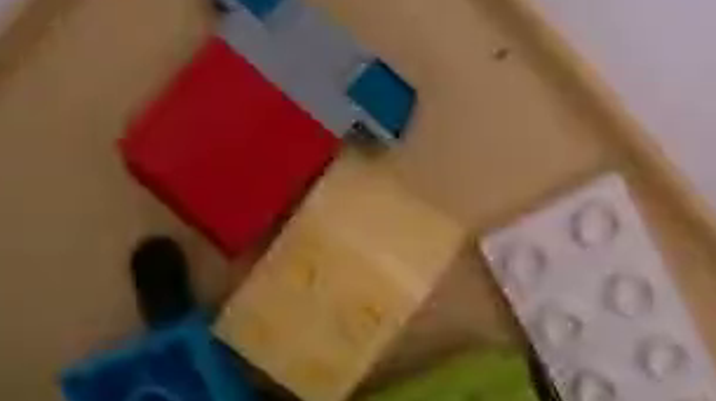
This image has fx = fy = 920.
the yellow block @ <362, 252> max extent (cm): 4.8
the yellow block @ <362, 252> measured width (cm): 3.1
